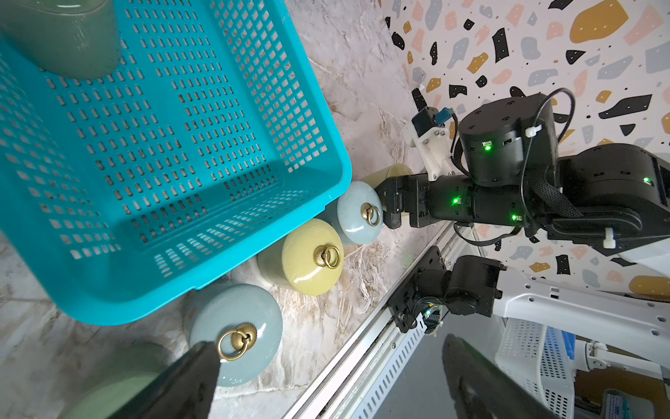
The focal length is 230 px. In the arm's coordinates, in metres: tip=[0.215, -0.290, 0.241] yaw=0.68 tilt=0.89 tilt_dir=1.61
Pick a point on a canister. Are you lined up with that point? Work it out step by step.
Canister: pixel (301, 264)
Going straight down, the gripper lands at: (235, 307)
Offset right in the picture: about 0.063 m
Offset up in the picture: about 0.035 m
Picture right, in the arm's axes = (cos(yaw), sin(yaw)) = (cos(0.68), sin(0.68)) = (0.778, 0.629)
Picture up, in the arm's axes = (-sin(yaw), cos(yaw)) = (-0.629, 0.778)
Move = offset right * picture right + offset up * picture up = 0.063 * (0.778, 0.629) + 0.035 * (-0.629, 0.778) = (0.027, 0.067) m
New position = tip + move = (0.215, -0.290) + (0.027, 0.067) = (0.242, -0.223) m
Distance to move = sqrt(0.027^2 + 0.067^2) = 0.072 m
Lined up (within 0.02 m)? 0.072 >= 0.02, so no
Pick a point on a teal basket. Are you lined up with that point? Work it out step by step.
Teal basket: pixel (166, 164)
Going straight down, the gripper lands at: (235, 307)
Offset right in the picture: about -0.063 m
Offset up in the picture: about 0.136 m
Picture right, in the arm's axes = (cos(yaw), sin(yaw)) = (cos(0.68), sin(0.68)) = (0.778, 0.629)
Picture up, in the arm's axes = (-sin(yaw), cos(yaw)) = (-0.629, 0.778)
Move = offset right * picture right + offset up * picture up = -0.063 * (0.778, 0.629) + 0.136 * (-0.629, 0.778) = (-0.135, 0.066) m
New position = tip + move = (0.215, -0.290) + (-0.135, 0.066) = (0.080, -0.224) m
Distance to move = sqrt((-0.135)^2 + 0.066^2) = 0.150 m
Lined up (within 0.02 m)? 0.150 >= 0.02, so no
